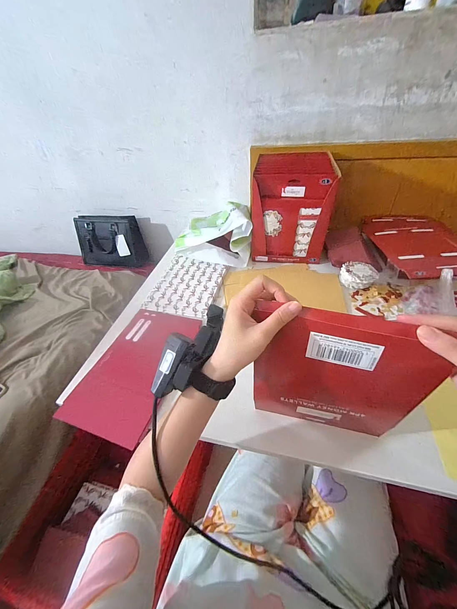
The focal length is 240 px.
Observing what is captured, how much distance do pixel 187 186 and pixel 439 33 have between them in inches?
29.66

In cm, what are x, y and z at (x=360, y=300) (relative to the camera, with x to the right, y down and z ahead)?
(32.6, -1.1, 59.8)

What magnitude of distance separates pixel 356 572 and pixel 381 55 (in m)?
1.07

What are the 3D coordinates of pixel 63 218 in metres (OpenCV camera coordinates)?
(-0.761, -0.399, 1.112)

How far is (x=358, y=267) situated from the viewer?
605mm

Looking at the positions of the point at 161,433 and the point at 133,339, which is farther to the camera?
the point at 133,339

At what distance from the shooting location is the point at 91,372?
504 millimetres

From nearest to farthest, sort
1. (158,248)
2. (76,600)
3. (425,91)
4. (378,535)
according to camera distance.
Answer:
(76,600), (378,535), (425,91), (158,248)

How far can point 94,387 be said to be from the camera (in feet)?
1.58

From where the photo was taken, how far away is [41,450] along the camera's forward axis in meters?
0.57

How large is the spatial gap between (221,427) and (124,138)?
0.98 m

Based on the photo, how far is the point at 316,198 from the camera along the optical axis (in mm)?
599

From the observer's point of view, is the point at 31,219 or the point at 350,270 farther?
the point at 31,219

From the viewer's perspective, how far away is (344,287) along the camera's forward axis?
0.63 m

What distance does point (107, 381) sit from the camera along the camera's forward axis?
0.49 meters

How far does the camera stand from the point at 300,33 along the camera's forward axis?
1.961ft

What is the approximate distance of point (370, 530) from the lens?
1.301ft

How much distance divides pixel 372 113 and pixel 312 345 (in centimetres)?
77.4

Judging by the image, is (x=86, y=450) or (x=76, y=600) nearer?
(x=76, y=600)

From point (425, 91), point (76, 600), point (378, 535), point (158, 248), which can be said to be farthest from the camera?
point (158, 248)

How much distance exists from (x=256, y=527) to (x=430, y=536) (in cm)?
35.9

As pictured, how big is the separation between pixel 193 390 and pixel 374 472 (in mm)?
317

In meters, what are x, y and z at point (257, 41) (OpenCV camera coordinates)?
(0.075, -0.671, 0.615)
